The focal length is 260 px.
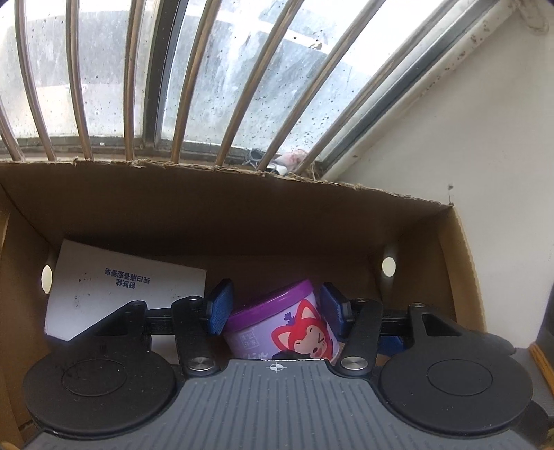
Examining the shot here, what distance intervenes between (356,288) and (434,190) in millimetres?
477

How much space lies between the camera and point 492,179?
1.354 feet

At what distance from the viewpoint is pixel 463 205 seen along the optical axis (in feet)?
1.584

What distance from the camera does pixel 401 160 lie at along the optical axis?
2.088 ft

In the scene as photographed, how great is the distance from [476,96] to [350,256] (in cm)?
55.1

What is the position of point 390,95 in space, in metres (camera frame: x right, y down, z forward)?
(0.277, -0.310, 0.528)

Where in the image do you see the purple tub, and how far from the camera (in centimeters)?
(280, 329), 11.4 centimeters

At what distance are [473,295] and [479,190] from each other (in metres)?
0.448

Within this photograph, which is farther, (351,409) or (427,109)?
(427,109)

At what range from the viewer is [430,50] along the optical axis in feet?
1.302

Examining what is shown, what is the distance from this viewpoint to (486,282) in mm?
421

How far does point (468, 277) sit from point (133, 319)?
0.682 feet

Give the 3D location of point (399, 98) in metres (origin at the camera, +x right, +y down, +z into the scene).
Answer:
(0.294, -0.297, 0.513)

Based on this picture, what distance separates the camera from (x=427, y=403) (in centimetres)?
4.0

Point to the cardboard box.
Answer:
(222, 222)

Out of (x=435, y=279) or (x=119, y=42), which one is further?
(x=119, y=42)

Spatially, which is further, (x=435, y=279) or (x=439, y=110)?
(x=439, y=110)

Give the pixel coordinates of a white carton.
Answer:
[118, 287]

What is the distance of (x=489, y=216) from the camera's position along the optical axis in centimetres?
42.2

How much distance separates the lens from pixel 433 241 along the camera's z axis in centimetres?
18.2
